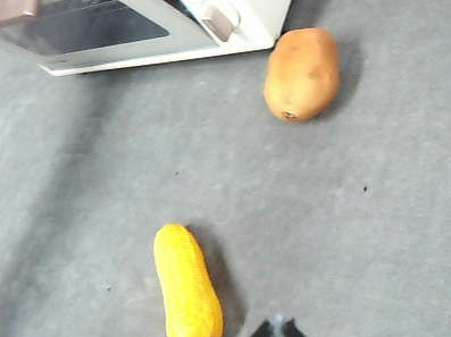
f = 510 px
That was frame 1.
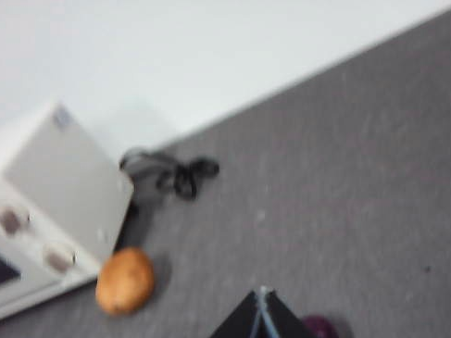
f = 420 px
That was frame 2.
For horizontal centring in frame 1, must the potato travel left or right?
left

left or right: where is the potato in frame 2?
left

